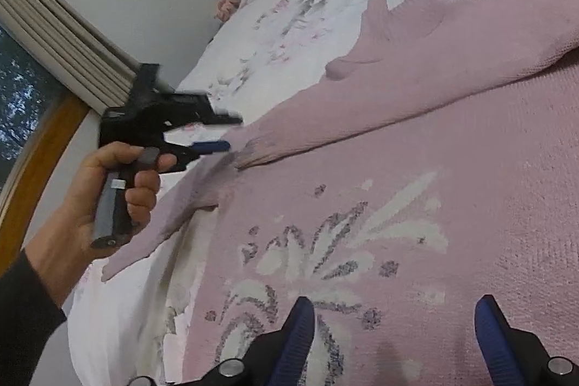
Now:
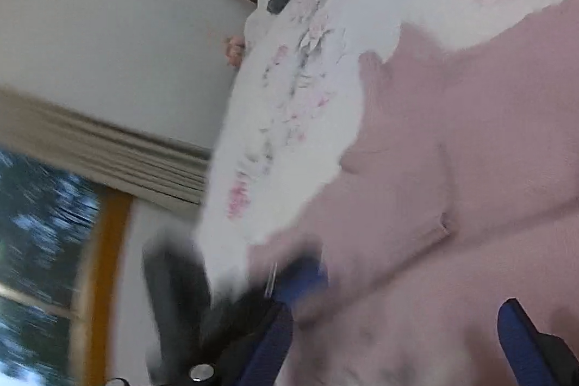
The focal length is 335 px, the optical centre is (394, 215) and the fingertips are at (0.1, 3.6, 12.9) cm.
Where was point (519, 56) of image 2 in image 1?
[510, 2]
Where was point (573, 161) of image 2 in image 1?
[538, 47]
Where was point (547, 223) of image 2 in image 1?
[511, 84]
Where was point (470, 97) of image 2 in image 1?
[464, 22]
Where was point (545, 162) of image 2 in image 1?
[515, 49]
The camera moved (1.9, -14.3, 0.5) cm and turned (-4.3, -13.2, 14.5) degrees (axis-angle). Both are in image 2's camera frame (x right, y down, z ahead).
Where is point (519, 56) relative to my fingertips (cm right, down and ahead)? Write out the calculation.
Match in image 1: (510, 2)
Lens distortion: too large to triangulate
Estimated depth ≈ 22.3 cm
Right of the camera ≈ 9.6 cm
Down from the camera ≈ -12.2 cm
Offset = (right, down, depth) - fingertips = (9.6, -12.2, 22.3) - (0.1, 3.6, 12.9) = (9.5, -15.8, 9.4) cm
Between the fingers? no
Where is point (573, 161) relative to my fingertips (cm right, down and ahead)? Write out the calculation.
Match in image 1: (538, 47)
Lens distortion: too large to triangulate
Estimated depth ≈ 17.3 cm
Right of the camera ≈ 10.5 cm
Down from the camera ≈ -3.2 cm
Offset = (right, down, depth) - fingertips = (10.5, -3.2, 17.3) - (0.1, 3.6, 12.9) = (10.4, -6.8, 4.4) cm
Between the fingers? no
